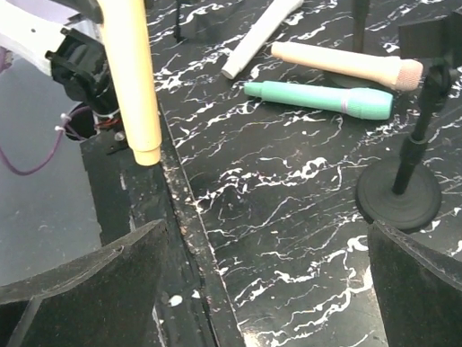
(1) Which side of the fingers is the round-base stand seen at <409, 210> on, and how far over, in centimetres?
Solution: About 17.9 centimetres to the right.
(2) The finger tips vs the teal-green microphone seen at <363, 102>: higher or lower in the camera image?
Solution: The finger tips are lower in the camera image.
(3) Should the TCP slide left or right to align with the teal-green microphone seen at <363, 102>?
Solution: Right, as far as I can tell.
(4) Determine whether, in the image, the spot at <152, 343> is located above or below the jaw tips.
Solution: In the image, the spot at <152, 343> is below the jaw tips.
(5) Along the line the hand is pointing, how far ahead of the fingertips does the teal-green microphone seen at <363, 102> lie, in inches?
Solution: Still 13.1 inches.
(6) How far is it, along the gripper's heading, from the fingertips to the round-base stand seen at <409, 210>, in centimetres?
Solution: The round-base stand seen at <409, 210> is 18.1 centimetres ahead.
